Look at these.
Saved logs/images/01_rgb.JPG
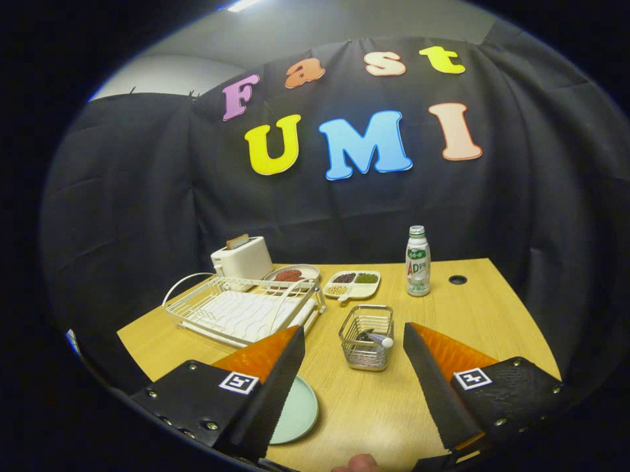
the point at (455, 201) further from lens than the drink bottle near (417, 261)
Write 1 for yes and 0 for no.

1

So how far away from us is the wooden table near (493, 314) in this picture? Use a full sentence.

The distance from the camera to the wooden table near (493, 314) is 308 mm.

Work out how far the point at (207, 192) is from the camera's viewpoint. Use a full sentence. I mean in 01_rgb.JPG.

The estimated depth of the point at (207, 192) from the camera is 1101 mm.

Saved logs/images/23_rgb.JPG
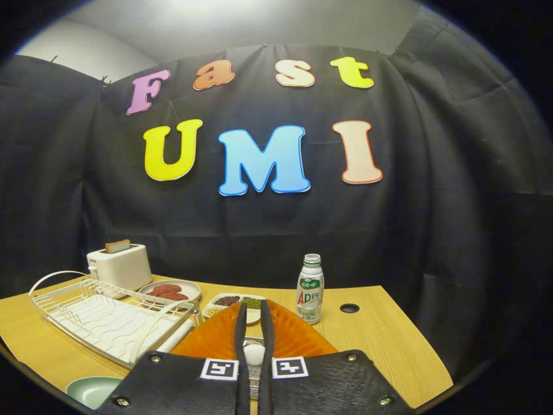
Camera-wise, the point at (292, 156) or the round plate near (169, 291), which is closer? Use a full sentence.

Of the point at (292, 156) and the round plate near (169, 291), nearest the camera position is the round plate near (169, 291).

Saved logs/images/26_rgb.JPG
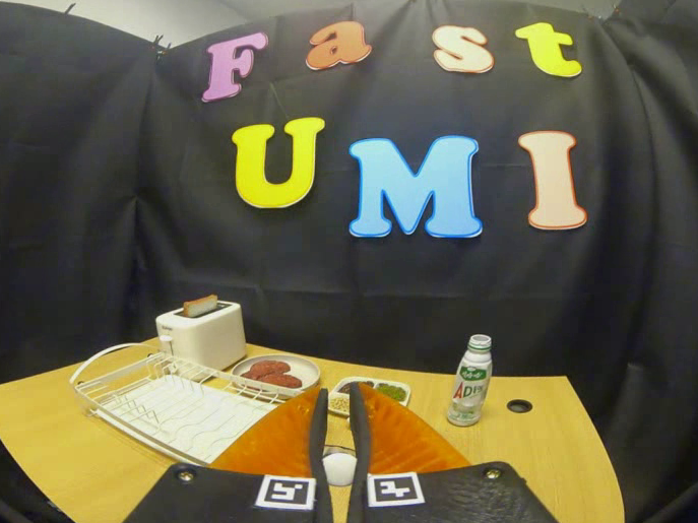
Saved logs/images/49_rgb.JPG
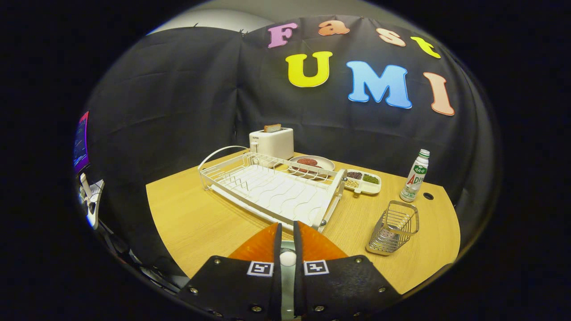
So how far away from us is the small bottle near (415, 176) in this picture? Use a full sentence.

From the viewpoint of this photo, the small bottle near (415, 176) is 330 mm away.

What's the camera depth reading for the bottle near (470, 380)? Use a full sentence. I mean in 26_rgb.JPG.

The image puts the bottle near (470, 380) at a depth of 489 mm.

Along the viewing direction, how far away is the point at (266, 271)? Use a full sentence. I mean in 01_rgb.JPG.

The range from the camera to the point at (266, 271) is 825 mm.

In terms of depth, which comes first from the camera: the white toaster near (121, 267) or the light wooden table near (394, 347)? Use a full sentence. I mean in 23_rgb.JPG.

Of the white toaster near (121, 267) and the light wooden table near (394, 347), the one in front from the camera's view is the light wooden table.

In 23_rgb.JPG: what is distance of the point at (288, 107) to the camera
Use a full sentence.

Looking through the camera, the point at (288, 107) is about 788 mm away.

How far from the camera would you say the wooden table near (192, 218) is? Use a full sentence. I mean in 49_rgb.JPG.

The wooden table near (192, 218) is at a depth of 300 mm.

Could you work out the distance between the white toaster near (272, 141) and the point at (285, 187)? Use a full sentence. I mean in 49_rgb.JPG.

The direct distance between the white toaster near (272, 141) and the point at (285, 187) works out to 225 mm.

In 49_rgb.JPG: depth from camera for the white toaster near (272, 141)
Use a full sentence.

The white toaster near (272, 141) is at a depth of 573 mm.

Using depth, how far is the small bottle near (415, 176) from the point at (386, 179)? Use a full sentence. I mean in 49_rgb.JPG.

In the real scene, the small bottle near (415, 176) and the point at (386, 179) are separated by 206 mm, point to point.

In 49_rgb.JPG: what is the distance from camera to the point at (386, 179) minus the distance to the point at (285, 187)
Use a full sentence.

The difference in camera distance, the point at (386, 179) minus the point at (285, 187), is 70 mm.

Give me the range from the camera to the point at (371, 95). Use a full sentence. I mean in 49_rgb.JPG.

The z-distance from the camera to the point at (371, 95) is 579 mm.

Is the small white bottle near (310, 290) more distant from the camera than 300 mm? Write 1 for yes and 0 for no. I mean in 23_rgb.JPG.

1

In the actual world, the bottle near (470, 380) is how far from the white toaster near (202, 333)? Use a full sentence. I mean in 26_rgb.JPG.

The 3D distance between the bottle near (470, 380) and the white toaster near (202, 333) comes to 548 mm.

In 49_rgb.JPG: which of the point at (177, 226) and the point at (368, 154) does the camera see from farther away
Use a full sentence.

Depth comparison of the point at (177, 226) and the point at (368, 154): the farther is the point at (368, 154).

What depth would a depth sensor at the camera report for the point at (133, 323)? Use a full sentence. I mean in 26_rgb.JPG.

The z-distance from the camera to the point at (133, 323) is 1057 mm.

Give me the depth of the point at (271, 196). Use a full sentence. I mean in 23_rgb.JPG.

The estimated depth of the point at (271, 196) from the camera is 785 mm.

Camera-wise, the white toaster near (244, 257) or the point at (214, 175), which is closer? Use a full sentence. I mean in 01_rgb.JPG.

Comparing the white toaster near (244, 257) and the point at (214, 175), the smaller distance from the camera belongs to the white toaster near (244, 257).

